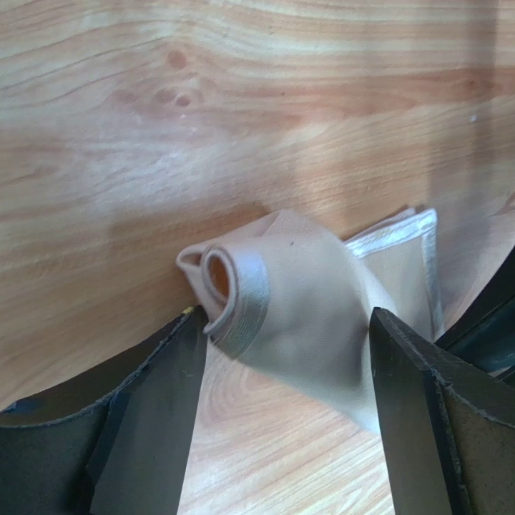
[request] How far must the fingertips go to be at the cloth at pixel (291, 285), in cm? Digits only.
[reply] 1.7
